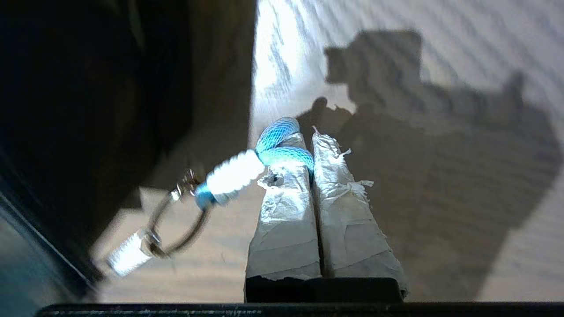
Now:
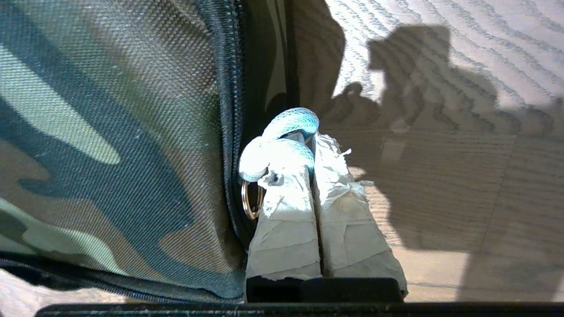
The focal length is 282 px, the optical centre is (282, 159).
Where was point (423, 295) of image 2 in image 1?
hidden
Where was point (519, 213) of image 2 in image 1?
[446, 209]
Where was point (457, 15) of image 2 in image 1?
out of view
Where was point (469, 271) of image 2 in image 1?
hidden
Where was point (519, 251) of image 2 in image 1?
[444, 252]
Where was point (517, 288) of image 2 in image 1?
[439, 293]
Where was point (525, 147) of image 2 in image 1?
[456, 132]
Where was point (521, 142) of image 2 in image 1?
[452, 125]
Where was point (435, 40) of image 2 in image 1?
out of view
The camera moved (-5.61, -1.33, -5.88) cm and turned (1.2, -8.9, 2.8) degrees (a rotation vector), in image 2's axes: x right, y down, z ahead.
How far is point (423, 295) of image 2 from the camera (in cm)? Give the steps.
In image 1: hidden, so can't triangulate
Depth ≈ 32.4 cm
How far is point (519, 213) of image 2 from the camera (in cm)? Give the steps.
In image 1: (446, 209)
Lens distortion: too large to triangulate
Depth ≈ 27.1 cm
